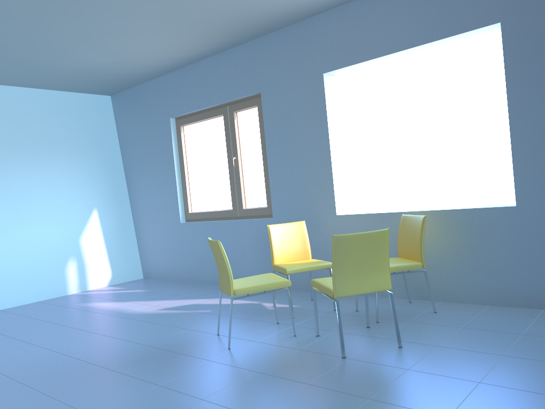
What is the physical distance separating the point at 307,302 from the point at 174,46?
279 centimetres

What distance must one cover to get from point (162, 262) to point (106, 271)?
2.31 feet

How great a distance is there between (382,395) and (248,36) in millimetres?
3564

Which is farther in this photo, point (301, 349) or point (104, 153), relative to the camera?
point (104, 153)

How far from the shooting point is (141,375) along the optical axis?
2.71 meters

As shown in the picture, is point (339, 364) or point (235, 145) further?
point (235, 145)

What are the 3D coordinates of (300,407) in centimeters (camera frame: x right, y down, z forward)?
(13, 91, 212)

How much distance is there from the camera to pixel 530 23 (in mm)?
3130

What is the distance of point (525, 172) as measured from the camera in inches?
127

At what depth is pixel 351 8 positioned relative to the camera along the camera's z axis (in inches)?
157

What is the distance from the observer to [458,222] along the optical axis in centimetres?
355

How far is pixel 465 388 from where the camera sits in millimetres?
2149

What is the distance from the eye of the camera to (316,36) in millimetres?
4234

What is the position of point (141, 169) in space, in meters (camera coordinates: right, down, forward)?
(-1.69, -0.45, 6.15)

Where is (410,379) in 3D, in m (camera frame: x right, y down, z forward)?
(0.67, 0.85, 2.31)

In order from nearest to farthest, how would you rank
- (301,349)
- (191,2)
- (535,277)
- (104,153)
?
(301,349)
(535,277)
(191,2)
(104,153)

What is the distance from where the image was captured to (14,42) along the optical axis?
13.7 ft

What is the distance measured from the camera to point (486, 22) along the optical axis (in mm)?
3307

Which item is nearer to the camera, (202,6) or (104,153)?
(202,6)

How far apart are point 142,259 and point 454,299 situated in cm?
412

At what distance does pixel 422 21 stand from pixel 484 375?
2.58 metres

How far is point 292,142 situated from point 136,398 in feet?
9.09

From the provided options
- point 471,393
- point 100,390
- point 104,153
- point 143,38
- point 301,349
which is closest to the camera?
point 471,393
